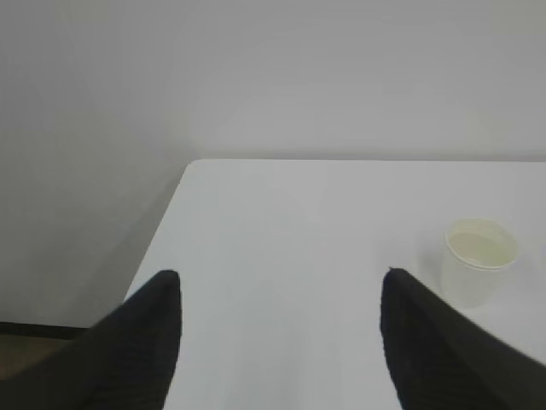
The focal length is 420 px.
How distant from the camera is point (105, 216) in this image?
0.90 metres

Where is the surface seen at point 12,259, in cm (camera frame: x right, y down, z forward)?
(-65.1, 17.0, 105.7)

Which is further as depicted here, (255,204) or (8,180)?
(8,180)

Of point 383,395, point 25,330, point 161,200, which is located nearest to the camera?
point 383,395

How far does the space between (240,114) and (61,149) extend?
345 millimetres

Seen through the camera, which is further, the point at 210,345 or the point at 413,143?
the point at 413,143

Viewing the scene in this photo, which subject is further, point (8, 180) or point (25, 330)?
point (25, 330)

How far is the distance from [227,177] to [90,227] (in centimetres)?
41.4

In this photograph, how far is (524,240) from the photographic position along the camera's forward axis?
546 millimetres

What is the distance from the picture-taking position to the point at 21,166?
81.9 centimetres

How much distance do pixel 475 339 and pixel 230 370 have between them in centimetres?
40.3

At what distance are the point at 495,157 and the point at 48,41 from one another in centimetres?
72.7

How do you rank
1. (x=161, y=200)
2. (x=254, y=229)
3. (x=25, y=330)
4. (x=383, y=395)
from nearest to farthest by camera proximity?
(x=383, y=395), (x=254, y=229), (x=161, y=200), (x=25, y=330)

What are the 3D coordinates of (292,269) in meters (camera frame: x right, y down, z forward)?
(0.025, 0.101, 0.538)

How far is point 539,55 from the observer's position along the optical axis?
1.867 feet

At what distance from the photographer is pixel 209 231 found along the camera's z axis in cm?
60.3

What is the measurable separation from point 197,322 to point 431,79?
0.47 m

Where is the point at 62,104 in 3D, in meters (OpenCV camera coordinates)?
(-0.352, -0.145, 0.708)

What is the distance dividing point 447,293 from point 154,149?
53.3cm

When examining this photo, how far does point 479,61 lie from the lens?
23.11 inches

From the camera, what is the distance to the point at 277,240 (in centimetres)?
57.8

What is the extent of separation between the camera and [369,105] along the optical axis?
65.8cm

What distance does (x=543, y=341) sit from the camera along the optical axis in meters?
0.44
